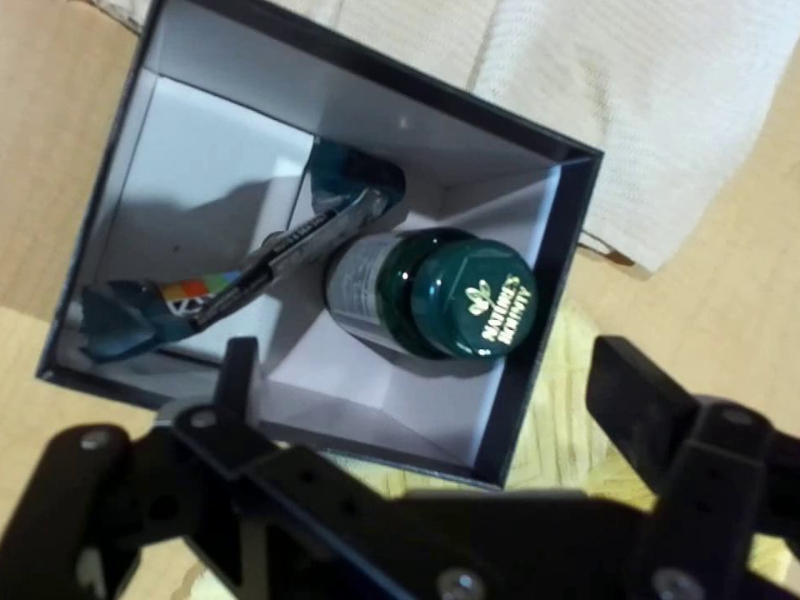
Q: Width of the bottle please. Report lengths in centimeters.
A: 4.6 centimeters.
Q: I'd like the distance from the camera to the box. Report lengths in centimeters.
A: 23.5 centimeters.
